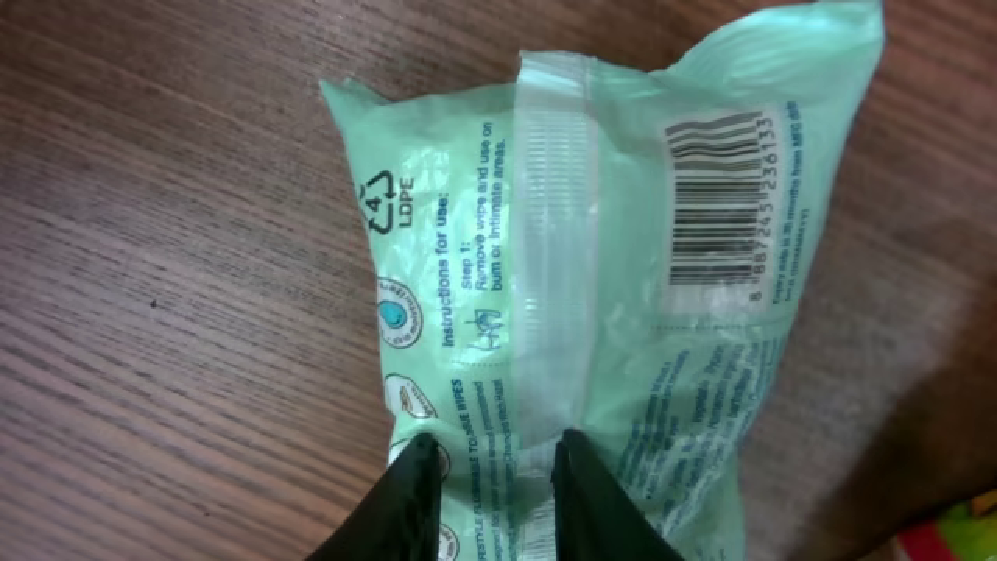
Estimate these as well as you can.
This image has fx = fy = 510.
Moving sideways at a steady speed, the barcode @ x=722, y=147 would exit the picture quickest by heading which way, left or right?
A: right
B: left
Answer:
A
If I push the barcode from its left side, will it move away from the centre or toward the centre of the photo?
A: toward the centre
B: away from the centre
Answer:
B
